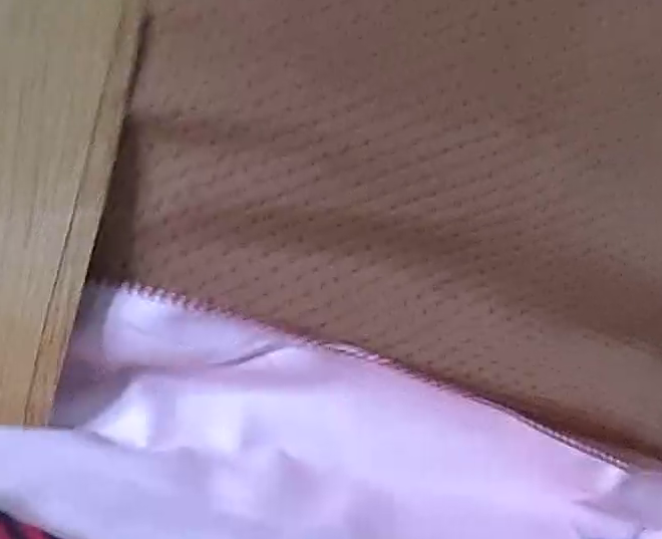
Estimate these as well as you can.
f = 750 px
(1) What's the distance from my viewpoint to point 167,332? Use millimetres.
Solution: about 232 millimetres
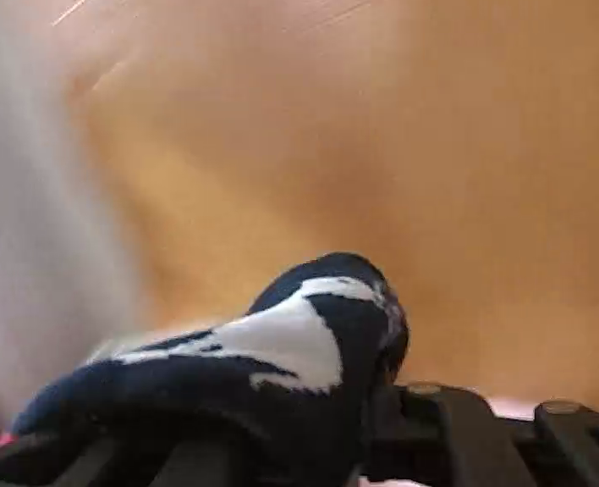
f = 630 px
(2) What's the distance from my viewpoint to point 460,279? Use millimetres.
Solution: about 374 millimetres
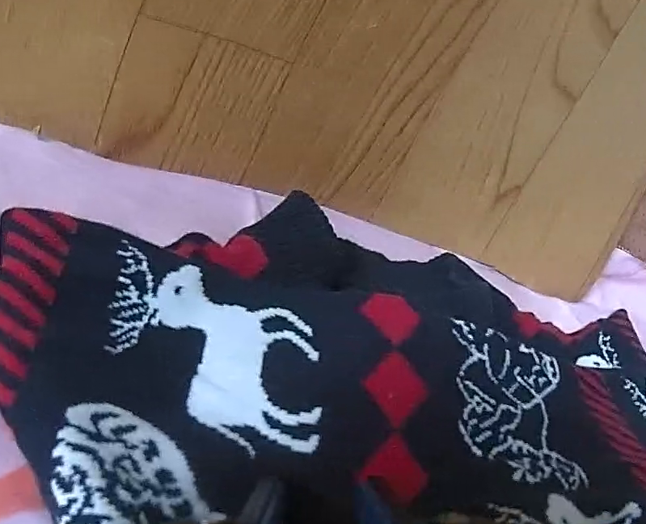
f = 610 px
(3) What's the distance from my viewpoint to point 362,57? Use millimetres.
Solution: about 324 millimetres
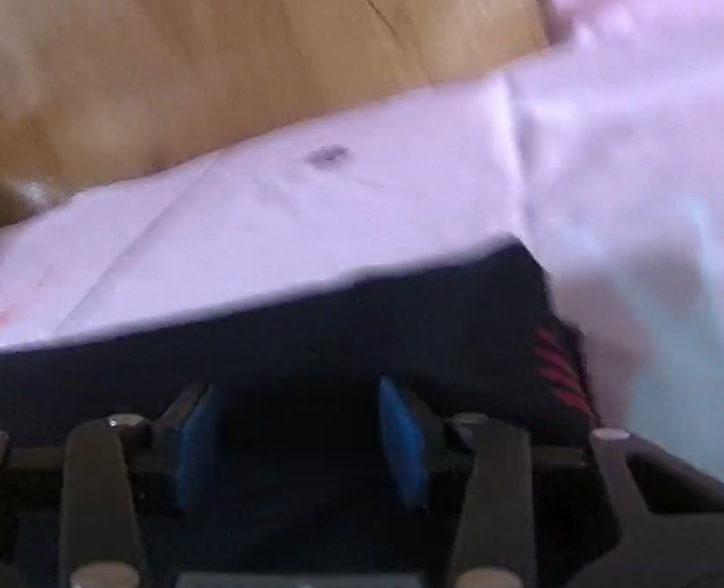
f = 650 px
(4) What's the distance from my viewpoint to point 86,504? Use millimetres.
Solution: about 69 millimetres
